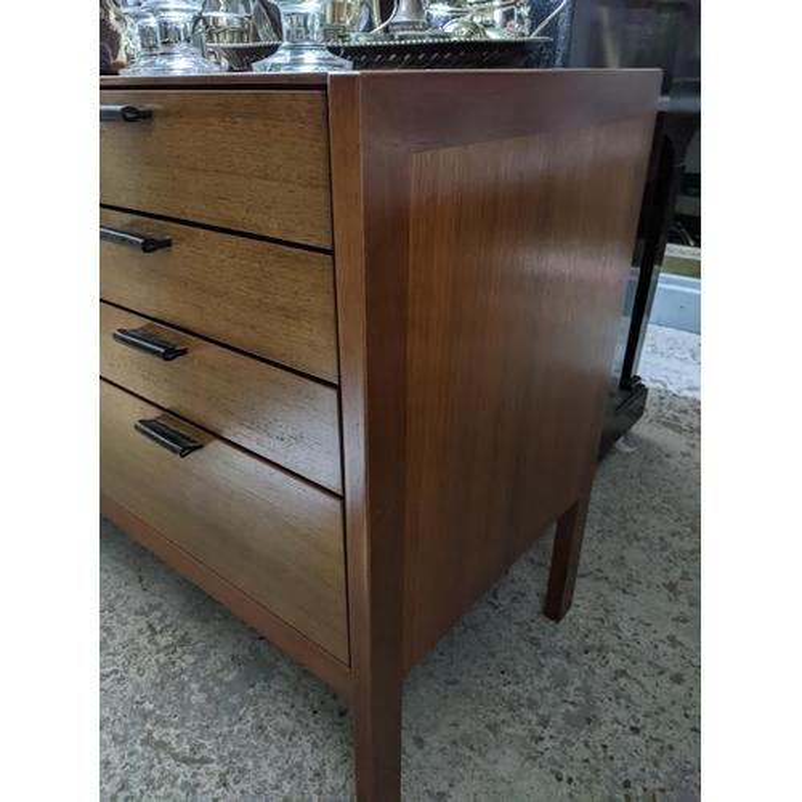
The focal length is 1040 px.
In this image, is the tapered wooden leg @ [565, 558] narrower than 63 mm? Write 1 for yes and 0 for no. 1
How long is the tapered wooden leg @ [565, 558] in actual size? I'd guess 186 mm.
